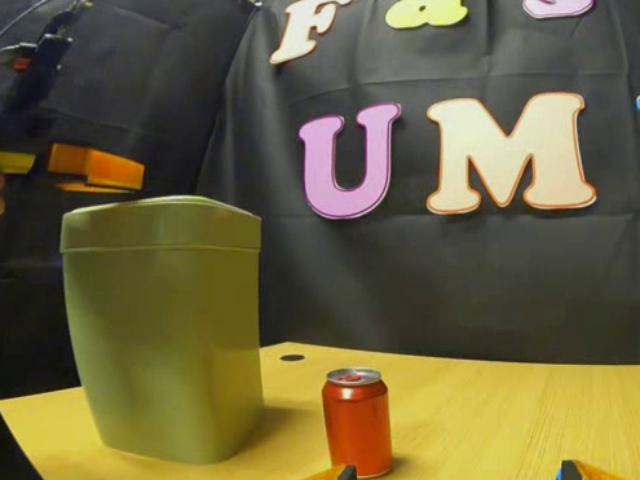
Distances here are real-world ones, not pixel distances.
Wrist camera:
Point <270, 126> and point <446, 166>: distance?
Straight line: 22.3 inches.
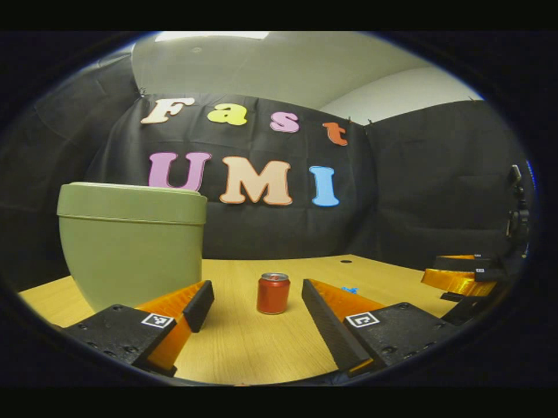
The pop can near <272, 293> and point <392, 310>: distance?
Straight line: 10.3 inches.
